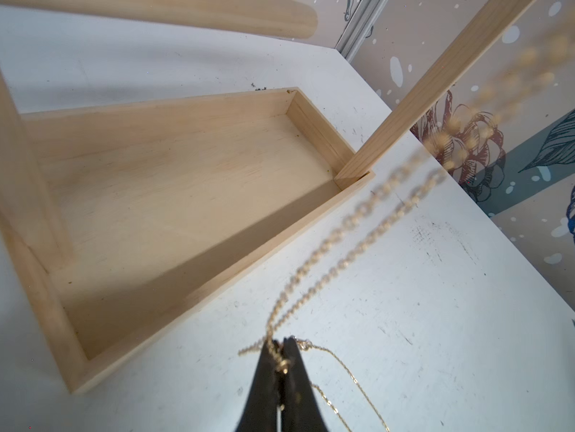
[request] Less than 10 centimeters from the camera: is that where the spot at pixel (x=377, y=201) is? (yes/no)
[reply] no
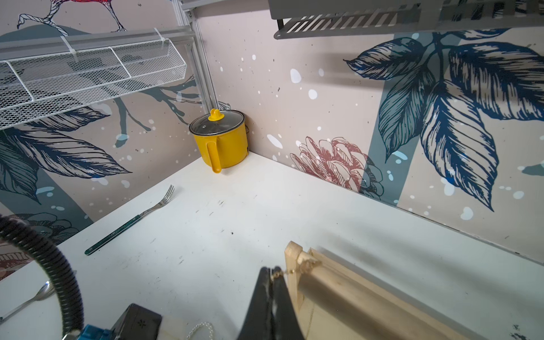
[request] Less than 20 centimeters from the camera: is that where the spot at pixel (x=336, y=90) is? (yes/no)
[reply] no
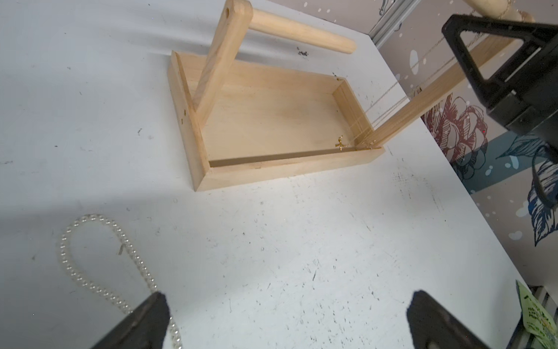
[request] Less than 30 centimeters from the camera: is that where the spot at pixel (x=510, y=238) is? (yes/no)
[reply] no
